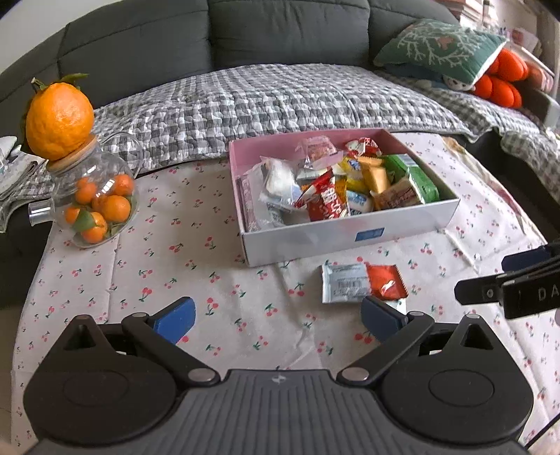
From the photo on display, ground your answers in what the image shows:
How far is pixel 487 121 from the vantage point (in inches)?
17.23

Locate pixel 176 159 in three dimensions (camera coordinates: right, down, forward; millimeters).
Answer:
(-152, -118, 362)

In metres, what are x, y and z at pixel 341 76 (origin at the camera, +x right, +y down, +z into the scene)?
(0.174, -0.443, 0.603)

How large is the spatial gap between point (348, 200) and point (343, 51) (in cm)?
75.7

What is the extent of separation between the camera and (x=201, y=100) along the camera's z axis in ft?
1.337

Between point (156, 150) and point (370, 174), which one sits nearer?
point (370, 174)

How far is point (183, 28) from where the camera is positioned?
1.993ft

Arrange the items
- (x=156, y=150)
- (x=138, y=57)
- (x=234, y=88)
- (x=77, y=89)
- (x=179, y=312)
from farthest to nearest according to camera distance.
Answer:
(x=138, y=57) → (x=234, y=88) → (x=156, y=150) → (x=77, y=89) → (x=179, y=312)

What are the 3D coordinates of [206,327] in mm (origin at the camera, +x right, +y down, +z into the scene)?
(-63, 78, 214)

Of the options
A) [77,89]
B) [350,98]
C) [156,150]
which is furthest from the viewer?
[350,98]

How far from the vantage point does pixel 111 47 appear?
56.0 centimetres

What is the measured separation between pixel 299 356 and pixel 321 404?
0.500 feet

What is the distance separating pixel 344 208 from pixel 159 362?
0.712 feet

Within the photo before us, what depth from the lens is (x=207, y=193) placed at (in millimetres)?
342

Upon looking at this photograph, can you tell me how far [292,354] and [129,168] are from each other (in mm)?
339

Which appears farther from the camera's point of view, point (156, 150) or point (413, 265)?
point (156, 150)

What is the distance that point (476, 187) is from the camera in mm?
331

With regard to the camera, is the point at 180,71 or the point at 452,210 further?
the point at 180,71

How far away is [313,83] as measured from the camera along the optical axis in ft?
1.563

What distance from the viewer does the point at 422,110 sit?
0.442m

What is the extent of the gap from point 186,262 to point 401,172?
27.0 cm

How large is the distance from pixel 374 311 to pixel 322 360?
0.308 feet

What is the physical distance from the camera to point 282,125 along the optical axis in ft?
1.274
